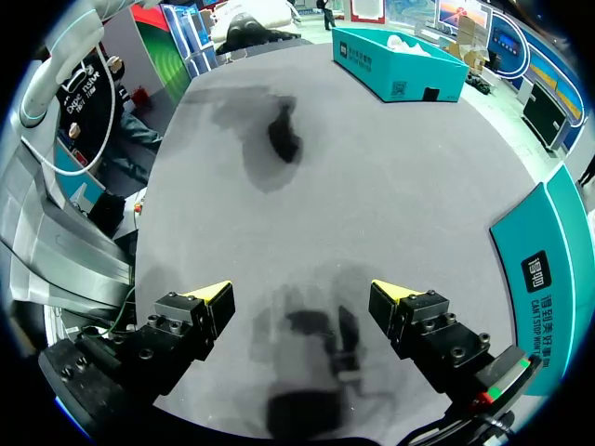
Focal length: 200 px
Q1. How far back from the lens is point (296, 362)?
[A] 92 mm
[B] 185 mm
[C] 373 mm
[D] 46 mm
A1. [B]

Q2. I need to know if point (294, 330) is closer than 100 mm to the camera.
[A] No
[B] Yes
A2. [A]

Q3. In this picture, how far from the camera is point (323, 191)?
[A] 148 mm
[B] 293 mm
A3. [B]

Q4. What's the spatial distance between point (257, 228) and point (350, 306)?
[A] 101 mm
[B] 166 mm
A4. [B]

